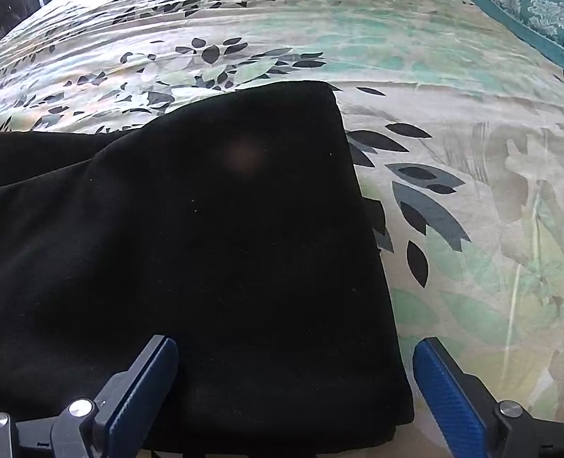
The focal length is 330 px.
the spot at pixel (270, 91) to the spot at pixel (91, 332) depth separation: 50 millimeters
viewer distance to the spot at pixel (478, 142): 206 millimeters
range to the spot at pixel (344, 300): 114 millimeters
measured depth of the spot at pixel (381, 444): 99 millimeters
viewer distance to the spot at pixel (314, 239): 126 millimeters
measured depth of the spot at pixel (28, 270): 126 millimeters
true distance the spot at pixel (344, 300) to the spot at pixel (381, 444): 58 millimeters
